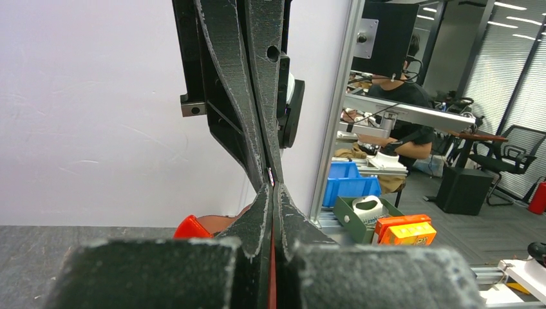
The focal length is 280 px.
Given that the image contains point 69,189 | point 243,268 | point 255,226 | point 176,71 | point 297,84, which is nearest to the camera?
point 243,268

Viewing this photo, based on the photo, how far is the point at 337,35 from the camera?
73.7 cm

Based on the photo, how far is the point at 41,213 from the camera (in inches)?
30.13

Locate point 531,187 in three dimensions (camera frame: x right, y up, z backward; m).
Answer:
(3.018, -0.379, -3.269)

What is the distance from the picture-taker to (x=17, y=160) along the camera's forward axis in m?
0.709

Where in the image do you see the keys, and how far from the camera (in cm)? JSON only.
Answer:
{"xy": [270, 174], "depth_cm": 15.7}

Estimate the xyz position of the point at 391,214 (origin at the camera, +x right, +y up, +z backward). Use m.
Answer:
(0.385, -0.200, -0.939)

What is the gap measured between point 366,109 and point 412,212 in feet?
7.231

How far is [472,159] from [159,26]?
383.2 centimetres

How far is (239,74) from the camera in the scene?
0.156 metres

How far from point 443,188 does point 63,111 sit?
3.240 metres

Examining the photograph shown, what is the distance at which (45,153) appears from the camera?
714mm

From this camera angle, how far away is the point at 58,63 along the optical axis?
0.649m

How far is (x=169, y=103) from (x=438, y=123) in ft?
2.590

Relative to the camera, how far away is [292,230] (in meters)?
0.085

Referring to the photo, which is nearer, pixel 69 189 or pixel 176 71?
pixel 176 71

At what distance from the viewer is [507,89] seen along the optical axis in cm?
370.1

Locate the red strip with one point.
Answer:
(193, 227)

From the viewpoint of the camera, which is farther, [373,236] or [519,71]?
[519,71]
